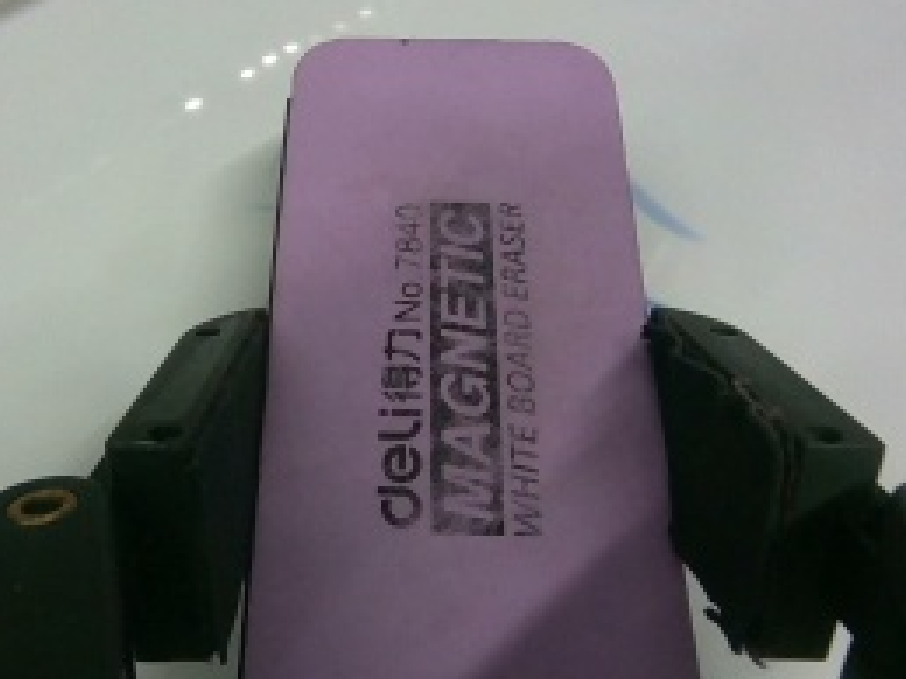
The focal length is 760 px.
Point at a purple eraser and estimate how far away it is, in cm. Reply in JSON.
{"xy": [470, 631], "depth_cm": 7.7}
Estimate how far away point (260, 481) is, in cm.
8.2
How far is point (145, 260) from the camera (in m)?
0.137
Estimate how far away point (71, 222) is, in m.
0.140
